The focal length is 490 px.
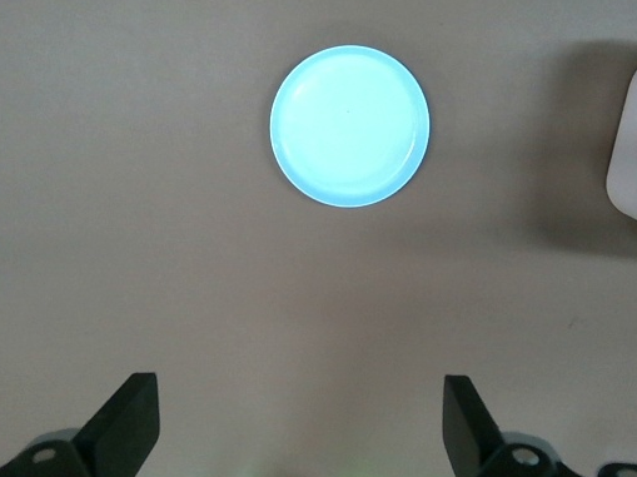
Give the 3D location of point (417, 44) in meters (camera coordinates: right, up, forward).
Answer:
(0.114, 0.223, 0.544)

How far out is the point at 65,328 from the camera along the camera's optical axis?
2.147ft

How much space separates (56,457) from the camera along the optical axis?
10.7cm

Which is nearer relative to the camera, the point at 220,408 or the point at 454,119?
the point at 454,119

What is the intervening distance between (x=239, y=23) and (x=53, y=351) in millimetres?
493

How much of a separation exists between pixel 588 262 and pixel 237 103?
485 mm

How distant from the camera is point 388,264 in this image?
620mm

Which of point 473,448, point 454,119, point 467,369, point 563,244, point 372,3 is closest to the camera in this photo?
point 473,448

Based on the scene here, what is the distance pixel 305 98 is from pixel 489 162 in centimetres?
23.5

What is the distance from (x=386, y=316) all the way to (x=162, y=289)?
0.294 metres

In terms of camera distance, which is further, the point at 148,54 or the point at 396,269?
the point at 396,269

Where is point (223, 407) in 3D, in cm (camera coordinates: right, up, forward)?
(-13.2, -23.4, 68.4)

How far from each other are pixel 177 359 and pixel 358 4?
505 millimetres

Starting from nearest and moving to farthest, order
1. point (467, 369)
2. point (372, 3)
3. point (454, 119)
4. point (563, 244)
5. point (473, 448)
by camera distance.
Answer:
point (473, 448) → point (372, 3) → point (454, 119) → point (563, 244) → point (467, 369)

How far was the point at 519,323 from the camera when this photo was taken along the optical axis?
640mm

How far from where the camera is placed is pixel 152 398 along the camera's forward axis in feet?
0.492

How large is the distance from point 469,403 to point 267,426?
0.613 meters

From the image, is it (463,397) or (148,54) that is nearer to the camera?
(463,397)

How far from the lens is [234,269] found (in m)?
0.626

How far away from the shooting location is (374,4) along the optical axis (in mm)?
533

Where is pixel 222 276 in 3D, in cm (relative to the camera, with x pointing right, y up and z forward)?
(-12.3, -4.8, 62.9)

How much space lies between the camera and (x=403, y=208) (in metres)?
0.599

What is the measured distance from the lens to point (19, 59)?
1.831 feet
